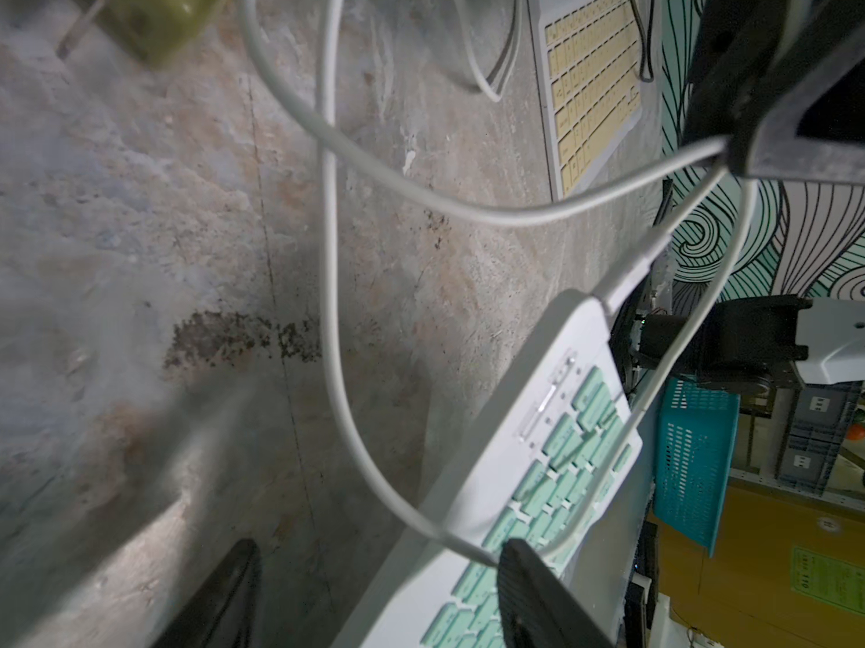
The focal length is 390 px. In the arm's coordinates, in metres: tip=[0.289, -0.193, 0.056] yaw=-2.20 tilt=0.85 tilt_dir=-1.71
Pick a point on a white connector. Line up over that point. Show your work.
White connector: at (625, 279)
Where the gripper would land: (271, 485)
Gap right in the picture: about 0.076 m
Gap up in the picture: about 0.064 m
Picture right, in the arm's axes = (cos(yaw), sin(yaw)) = (cos(-2.20), sin(-2.20)) = (-0.589, -0.808)
Picture up, in the arm's axes = (-sin(yaw), cos(yaw)) = (0.808, -0.589)
Move = gap right * picture right + gap up * picture up = 0.076 * (-0.589, -0.808) + 0.064 * (0.808, -0.589) = (0.007, -0.099) m
New position = tip + move = (0.289, -0.193) + (0.007, -0.099) = (0.296, -0.292) m
Length of the move = sqrt(0.007^2 + (-0.099)^2) = 0.099 m
Lined up to begin with (within 0.02 m)? 0.099 >= 0.02, so no
